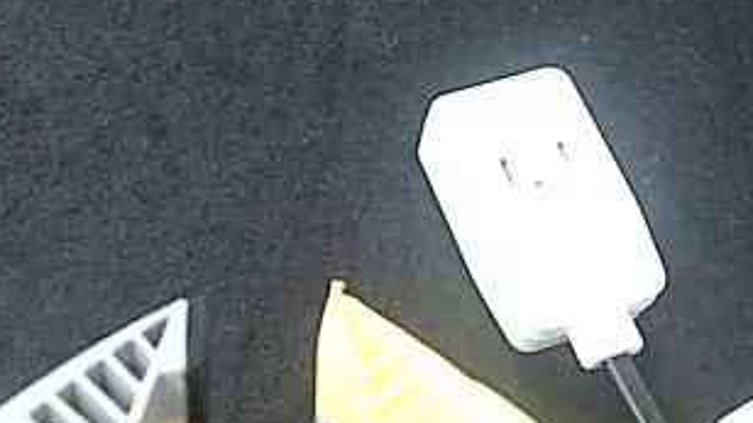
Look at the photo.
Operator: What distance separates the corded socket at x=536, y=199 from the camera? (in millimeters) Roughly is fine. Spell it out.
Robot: two hundred four millimetres
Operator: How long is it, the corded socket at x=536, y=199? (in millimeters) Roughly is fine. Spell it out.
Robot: fifty-five millimetres
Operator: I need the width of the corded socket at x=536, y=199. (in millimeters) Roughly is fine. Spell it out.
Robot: thirty-three millimetres
